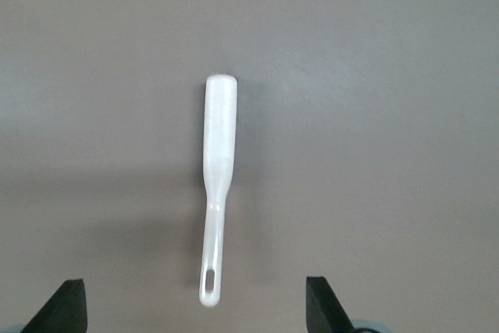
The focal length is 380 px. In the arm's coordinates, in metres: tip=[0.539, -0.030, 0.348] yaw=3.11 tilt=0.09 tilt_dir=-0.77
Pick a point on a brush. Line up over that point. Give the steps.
Brush: pixel (217, 190)
Where the gripper would land: (226, 181)
Gap right in the image ~ -0.012 m
Gap up in the image ~ -0.010 m
Image right, in the arm's axes = (cos(yaw), sin(yaw)) = (cos(3.11), sin(3.11)) = (-1.000, 0.032)
Image up, in the arm's axes = (-sin(yaw), cos(yaw)) = (-0.032, -1.000)
Move = gap right * image right + gap up * image up = -0.012 * (-1.000, 0.032) + (-0.010) * (-0.032, -1.000) = (0.012, 0.010) m
New position = tip + move = (0.539, -0.030) + (0.012, 0.010) = (0.551, -0.020) m
Distance to move = sqrt(0.012**2 + 0.010**2) = 0.016 m
Lined up before moving (within 0.02 m)? 0.016 < 0.02, so yes
